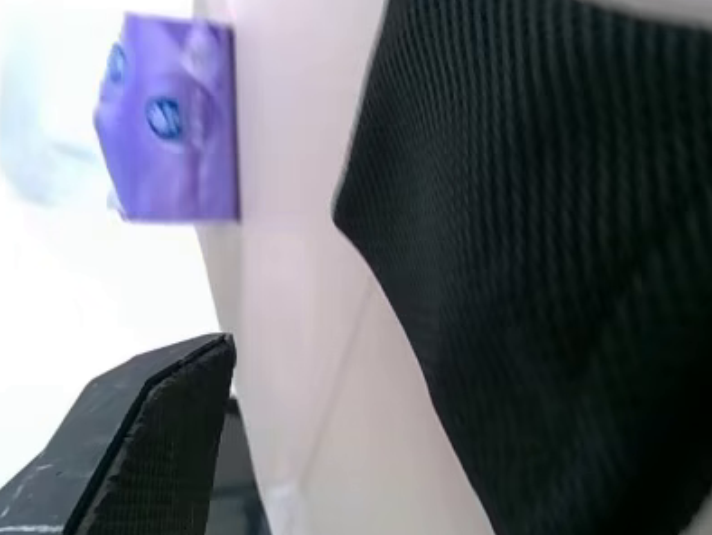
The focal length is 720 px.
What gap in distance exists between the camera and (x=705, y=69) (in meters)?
0.089

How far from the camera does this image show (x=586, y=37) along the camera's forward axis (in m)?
0.108

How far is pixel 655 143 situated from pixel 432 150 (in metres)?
0.060

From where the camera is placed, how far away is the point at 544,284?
0.364ft

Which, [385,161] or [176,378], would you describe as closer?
[176,378]

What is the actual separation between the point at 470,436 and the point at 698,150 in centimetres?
7.2

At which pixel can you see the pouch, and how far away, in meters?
(609, 261), 0.100 meters

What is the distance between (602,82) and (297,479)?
268mm

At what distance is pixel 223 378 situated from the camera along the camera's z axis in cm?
9.8

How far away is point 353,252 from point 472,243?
116 mm

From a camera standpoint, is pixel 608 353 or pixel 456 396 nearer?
pixel 608 353

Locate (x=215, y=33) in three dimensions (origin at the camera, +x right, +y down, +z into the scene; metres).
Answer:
(-0.074, -0.124, 0.390)

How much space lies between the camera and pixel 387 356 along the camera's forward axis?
0.222m

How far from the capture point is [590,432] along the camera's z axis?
0.332 feet

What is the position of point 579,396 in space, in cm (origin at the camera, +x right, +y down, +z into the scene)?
(3.4, 2.0, 10.4)

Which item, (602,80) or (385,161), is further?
(385,161)

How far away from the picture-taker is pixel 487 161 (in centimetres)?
12.7

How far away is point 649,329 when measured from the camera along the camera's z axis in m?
0.091
